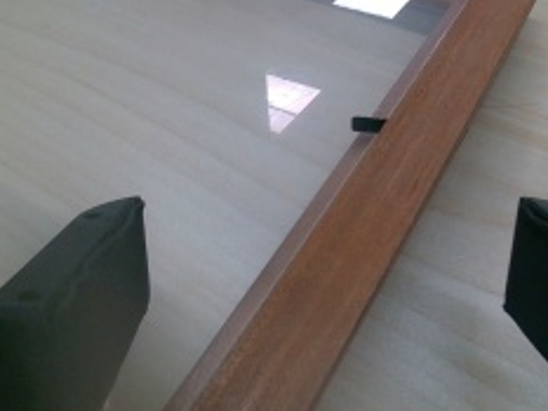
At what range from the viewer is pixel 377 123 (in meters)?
0.158

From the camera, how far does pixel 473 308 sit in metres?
0.132

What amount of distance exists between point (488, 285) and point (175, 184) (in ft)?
0.318

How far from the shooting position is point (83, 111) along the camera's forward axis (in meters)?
0.185

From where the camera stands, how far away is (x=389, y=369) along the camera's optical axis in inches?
5.06

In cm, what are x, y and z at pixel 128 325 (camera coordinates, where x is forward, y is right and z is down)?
(8.8, -2.5, 2.0)

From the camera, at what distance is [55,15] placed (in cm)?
21.2

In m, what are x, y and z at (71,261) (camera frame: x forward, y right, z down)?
(0.074, -0.029, 0.008)

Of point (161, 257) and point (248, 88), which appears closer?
point (161, 257)

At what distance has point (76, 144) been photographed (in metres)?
0.178

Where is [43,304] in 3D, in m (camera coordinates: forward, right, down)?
(0.064, -0.029, 0.012)

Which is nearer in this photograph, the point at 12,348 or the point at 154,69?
the point at 12,348

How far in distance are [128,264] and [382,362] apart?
0.073 meters

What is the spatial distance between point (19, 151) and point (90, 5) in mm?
72

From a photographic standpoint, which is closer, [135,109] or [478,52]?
[478,52]

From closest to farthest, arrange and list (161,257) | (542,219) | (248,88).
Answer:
(542,219) → (161,257) → (248,88)

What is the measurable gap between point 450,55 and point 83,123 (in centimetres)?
12.5

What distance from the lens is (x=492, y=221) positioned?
14.2 cm

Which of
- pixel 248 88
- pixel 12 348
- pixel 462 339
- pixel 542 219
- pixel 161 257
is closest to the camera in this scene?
pixel 12 348

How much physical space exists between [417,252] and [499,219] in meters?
0.025

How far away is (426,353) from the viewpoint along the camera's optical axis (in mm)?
129

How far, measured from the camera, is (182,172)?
166 mm

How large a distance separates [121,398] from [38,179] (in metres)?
0.086
